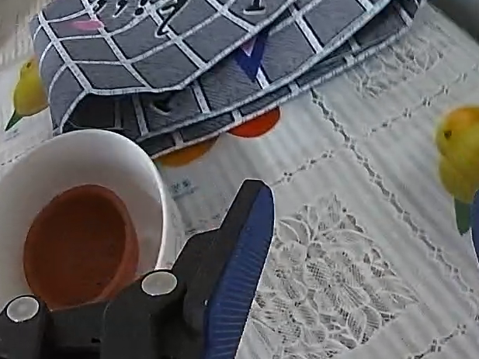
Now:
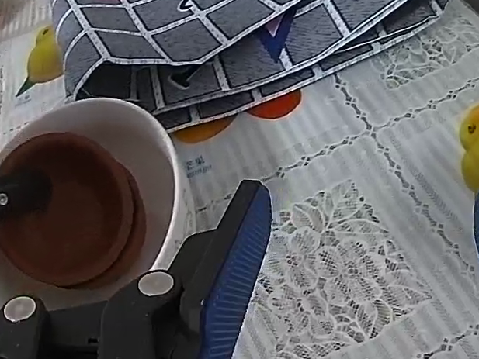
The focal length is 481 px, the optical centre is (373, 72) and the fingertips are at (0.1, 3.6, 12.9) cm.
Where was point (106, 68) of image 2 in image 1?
[90, 100]
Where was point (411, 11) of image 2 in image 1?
[382, 22]
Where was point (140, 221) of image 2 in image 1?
[132, 247]
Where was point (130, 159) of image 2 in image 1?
[118, 187]
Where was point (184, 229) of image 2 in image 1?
[178, 243]
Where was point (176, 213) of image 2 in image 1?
[166, 236]
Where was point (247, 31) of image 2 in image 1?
[223, 53]
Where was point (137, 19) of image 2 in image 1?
[116, 48]
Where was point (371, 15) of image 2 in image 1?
[342, 29]
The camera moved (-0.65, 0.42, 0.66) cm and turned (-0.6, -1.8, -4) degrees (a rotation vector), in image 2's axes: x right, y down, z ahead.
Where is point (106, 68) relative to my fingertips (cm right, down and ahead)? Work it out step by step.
Same point in image 1: (90, 100)
Lens distortion: too large to triangulate
Depth by eye ≈ 25.8 cm
Right of the camera ≈ -16.1 cm
Down from the camera ≈ -0.2 cm
Offset = (right, down, depth) - fingertips = (-16.1, -0.2, 25.8) - (0.1, 3.6, 12.9) = (-16.2, -3.8, 12.9) cm
Would the fingertips close on that exact spot? no
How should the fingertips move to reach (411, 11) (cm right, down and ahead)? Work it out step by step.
Same point in image 1: (382, 22)
Lens distortion: too large to triangulate
Depth by eye ≈ 29.4 cm
Right of the camera = (x - centre x) * depth / focal length = (411 - 373) * 29.4 / 481 = 2.3 cm
Down from the camera = (y - centre y) * depth / focal length = (11 - 72) * 29.4 / 481 = -3.7 cm
Offset = (right, down, depth) - fingertips = (2.3, -3.7, 29.4) - (0.1, 3.6, 12.9) = (2.2, -7.3, 16.5) cm
Would the fingertips close on that exact spot? no
